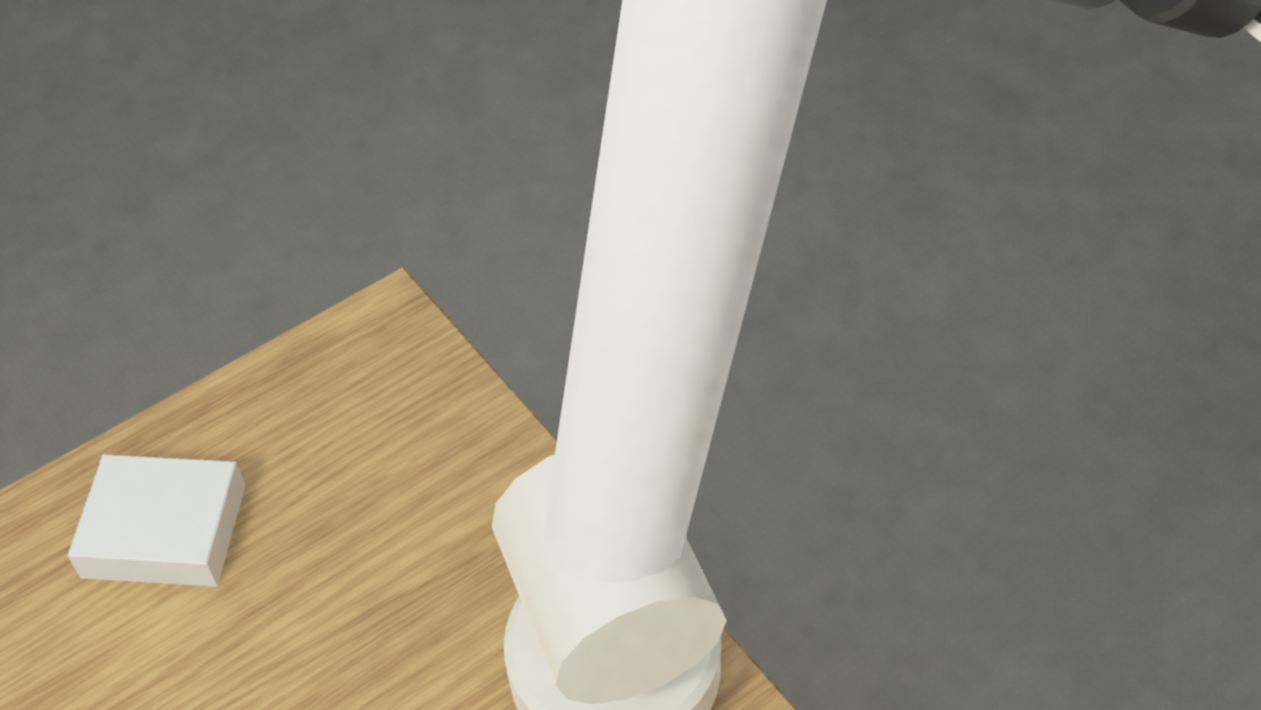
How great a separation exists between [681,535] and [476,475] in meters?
0.22

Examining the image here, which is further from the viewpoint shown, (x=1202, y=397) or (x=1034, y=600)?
(x=1202, y=397)

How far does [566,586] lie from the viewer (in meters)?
0.67

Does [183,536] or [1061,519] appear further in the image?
[1061,519]

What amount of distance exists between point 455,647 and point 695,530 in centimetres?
85.7

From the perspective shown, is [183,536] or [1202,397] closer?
[183,536]

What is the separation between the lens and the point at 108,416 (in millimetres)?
1749

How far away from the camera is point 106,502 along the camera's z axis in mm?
823

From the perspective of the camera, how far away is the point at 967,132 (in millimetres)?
1969

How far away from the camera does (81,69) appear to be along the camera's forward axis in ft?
6.88

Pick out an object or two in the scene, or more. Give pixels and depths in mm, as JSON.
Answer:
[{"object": "box", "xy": [158, 520], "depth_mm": 815}]

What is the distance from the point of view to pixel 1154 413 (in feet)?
5.59

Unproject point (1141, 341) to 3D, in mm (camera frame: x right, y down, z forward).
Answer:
(559, -15, 1764)

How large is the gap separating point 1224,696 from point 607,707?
970 millimetres

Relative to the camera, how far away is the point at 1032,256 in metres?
1.84

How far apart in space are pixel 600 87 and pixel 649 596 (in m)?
1.45

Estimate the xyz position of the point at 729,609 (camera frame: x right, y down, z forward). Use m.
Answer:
(0.096, 0.249, 1.578)

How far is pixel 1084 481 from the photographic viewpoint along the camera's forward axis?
1655 mm
